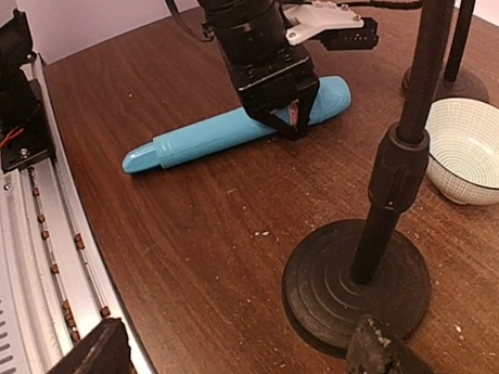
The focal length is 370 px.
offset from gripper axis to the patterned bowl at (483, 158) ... right 22.6 cm / down 4.1 cm
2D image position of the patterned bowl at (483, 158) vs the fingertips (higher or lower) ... higher
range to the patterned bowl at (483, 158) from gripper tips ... 29.8 cm
